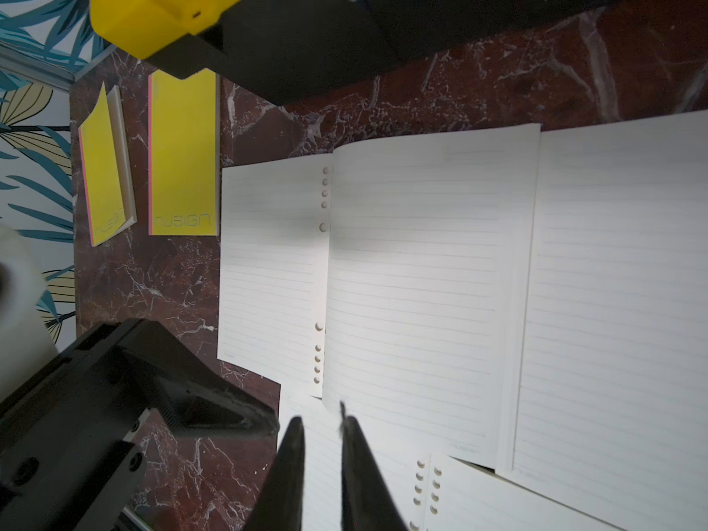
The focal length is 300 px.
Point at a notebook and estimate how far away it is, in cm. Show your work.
Location: (111, 205)
Edge pixels: (98, 98), (114, 235)
Span in pixels = √((114 − 98)² + (235 − 98)²) = 138 px
Actual span ≈ 22.3 cm
Distance = focal length × actual span / span in pixels = 300 × 22.3 / 138 = 48.5 cm
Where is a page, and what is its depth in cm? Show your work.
Location: (432, 203)
Edge pixels: (328, 280), (524, 296)
Span in pixels = √((524 − 328)² + (296 − 280)²) = 197 px
Actual span ≈ 14.8 cm
Distance = focal length × actual span / span in pixels = 300 × 14.8 / 197 = 22.5 cm
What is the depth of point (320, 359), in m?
0.282
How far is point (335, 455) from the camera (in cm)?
27.5
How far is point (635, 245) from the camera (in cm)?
16.5
